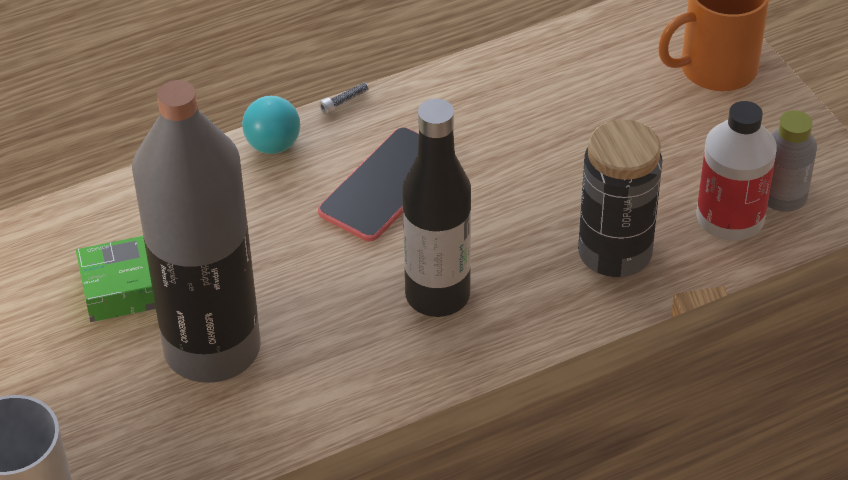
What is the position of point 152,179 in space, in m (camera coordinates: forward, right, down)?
(1.600, -0.217, -0.048)

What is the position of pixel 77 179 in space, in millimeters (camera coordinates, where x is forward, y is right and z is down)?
(3140, -545, -95)

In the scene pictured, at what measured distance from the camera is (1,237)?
74.47 inches

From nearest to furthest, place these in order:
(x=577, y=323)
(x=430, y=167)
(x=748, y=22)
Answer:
(x=430, y=167)
(x=577, y=323)
(x=748, y=22)

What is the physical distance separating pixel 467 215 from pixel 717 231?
272 millimetres

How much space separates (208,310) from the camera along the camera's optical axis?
5.574 ft

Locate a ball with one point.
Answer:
(271,124)

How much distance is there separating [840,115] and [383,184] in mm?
1485

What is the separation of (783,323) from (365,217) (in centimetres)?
69.5

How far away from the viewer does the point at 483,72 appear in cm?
203.8

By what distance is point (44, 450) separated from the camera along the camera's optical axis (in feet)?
5.53

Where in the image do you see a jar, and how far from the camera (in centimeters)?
(619, 198), 176.4 centimeters

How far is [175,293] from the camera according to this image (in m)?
1.69

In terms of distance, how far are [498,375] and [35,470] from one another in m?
0.42

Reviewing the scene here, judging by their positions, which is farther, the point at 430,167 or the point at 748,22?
the point at 748,22

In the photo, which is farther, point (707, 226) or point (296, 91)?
point (296, 91)

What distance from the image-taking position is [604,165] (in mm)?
1746

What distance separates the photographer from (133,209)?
191.4 centimetres

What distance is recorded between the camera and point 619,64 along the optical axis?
2.04 metres
